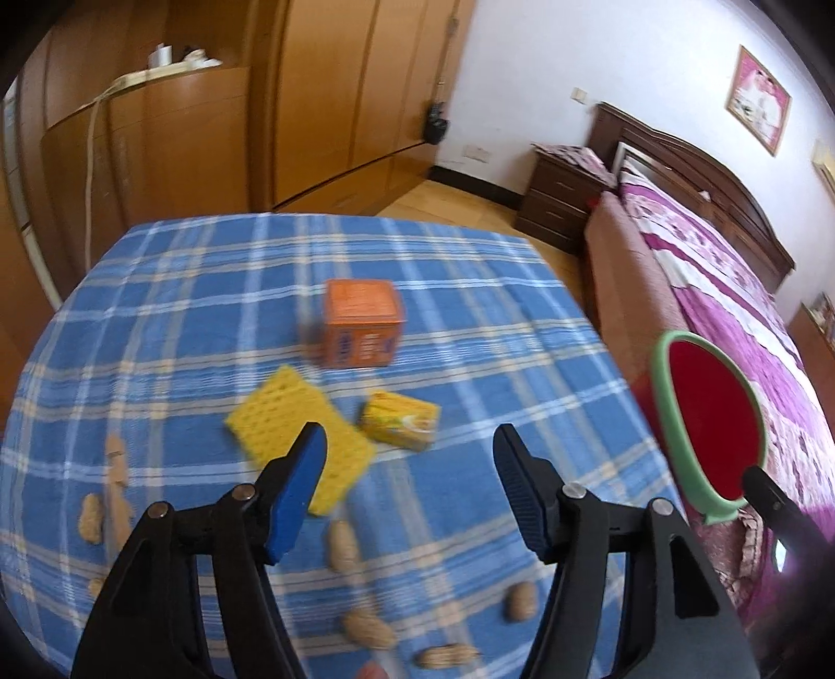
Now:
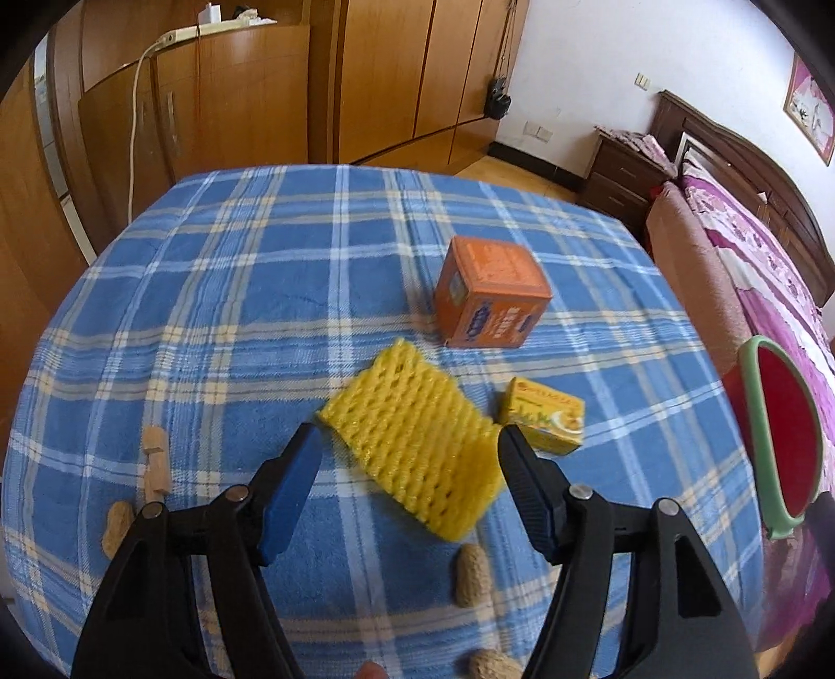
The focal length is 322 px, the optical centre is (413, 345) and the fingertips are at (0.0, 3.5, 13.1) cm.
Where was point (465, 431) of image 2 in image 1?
[328, 432]
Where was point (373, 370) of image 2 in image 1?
[263, 389]
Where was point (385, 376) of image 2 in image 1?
[272, 393]
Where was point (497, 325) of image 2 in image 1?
[360, 349]
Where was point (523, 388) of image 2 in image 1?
[380, 398]
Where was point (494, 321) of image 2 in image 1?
[357, 346]
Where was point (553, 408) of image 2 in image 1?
[406, 413]
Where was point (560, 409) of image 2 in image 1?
[412, 413]
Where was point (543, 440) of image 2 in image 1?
[397, 438]
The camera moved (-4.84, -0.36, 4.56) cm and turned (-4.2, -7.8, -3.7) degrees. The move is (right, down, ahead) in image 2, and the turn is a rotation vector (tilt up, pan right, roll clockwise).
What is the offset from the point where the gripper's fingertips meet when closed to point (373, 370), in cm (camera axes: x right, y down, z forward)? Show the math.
Same point in image 1: (263, 389)
Lens distortion: too large to triangulate
Depth ≈ 14.3 cm
Right of the camera = (x - centre x) × depth / focal length = (373 - 413) × 14.3 / 322 = -1.8 cm
Down from the camera = (y - centre y) × depth / focal length = (370 - 345) × 14.3 / 322 = 1.1 cm
From the fingertips = (right, down, depth) - fingertips = (-1.8, 1.1, 14.3) - (0.0, 3.5, 13.1) = (-1.8, -2.4, 1.2) cm
Between the fingers? no
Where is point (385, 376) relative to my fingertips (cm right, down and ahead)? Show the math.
Same point in image 1: (272, 393)
Lens distortion: too large to triangulate
Depth ≈ 14.3 cm
Right of the camera = (x - centre x) × depth / focal length = (385 - 413) × 14.3 / 322 = -1.2 cm
Down from the camera = (y - centre y) × depth / focal length = (376 - 345) × 14.3 / 322 = 1.4 cm
From the fingertips = (right, down, depth) - fingertips = (-1.2, 1.4, 14.3) - (0.0, 3.5, 13.1) = (-1.2, -2.1, 1.2) cm
Between the fingers? no
